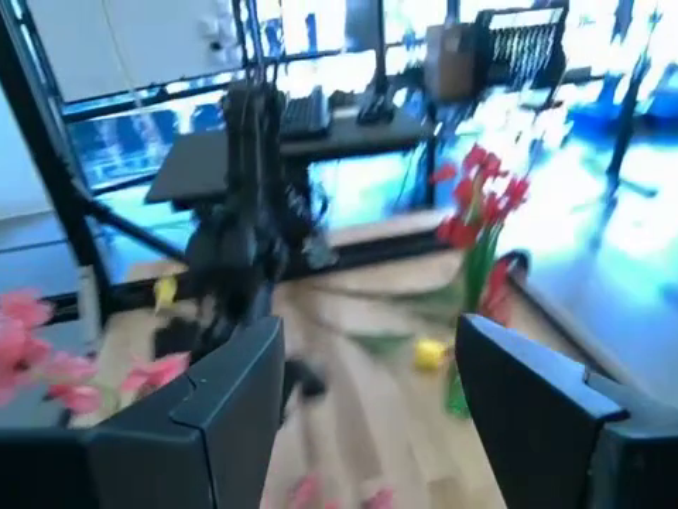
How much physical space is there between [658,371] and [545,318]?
1.35 metres

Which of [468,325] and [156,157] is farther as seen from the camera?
[156,157]

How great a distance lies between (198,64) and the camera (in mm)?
3086

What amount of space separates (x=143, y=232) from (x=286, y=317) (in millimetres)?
297

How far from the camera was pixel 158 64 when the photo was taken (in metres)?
2.98

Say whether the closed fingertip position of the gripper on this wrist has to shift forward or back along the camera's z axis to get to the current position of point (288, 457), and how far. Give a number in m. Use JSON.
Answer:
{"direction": "forward", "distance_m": 0.457}

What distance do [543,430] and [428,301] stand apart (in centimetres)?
74.5

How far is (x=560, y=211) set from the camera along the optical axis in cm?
291.1

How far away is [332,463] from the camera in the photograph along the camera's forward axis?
0.55m

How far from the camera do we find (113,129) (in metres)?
3.12

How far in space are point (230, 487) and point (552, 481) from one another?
0.05 metres

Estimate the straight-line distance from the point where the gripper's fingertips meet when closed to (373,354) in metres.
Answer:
0.62

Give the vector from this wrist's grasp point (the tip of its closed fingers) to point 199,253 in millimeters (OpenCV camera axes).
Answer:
(-132, -20, 295)

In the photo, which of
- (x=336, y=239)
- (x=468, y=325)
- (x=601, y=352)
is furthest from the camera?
(x=336, y=239)

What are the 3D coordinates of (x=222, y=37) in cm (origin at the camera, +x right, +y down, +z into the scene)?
(-78.6, -146.0, 307.9)

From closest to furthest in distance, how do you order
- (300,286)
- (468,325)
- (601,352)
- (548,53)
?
(468,325), (601,352), (300,286), (548,53)

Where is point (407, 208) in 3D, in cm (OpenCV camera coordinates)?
(43.3, -29.1, 292.9)

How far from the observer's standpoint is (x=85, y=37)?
2.71 m

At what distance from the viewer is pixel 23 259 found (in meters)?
2.92

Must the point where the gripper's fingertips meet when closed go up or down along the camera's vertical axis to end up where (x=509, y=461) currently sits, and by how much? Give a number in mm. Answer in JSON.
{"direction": "down", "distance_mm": 18}

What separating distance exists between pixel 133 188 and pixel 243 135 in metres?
3.00

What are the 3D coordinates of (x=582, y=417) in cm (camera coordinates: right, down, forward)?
(3.3, 2.2, 6.2)

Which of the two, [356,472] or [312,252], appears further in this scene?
[312,252]

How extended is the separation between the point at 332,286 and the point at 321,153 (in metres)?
0.45

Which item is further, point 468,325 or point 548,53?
point 548,53

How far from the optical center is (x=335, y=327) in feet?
2.56

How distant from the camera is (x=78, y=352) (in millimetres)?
755
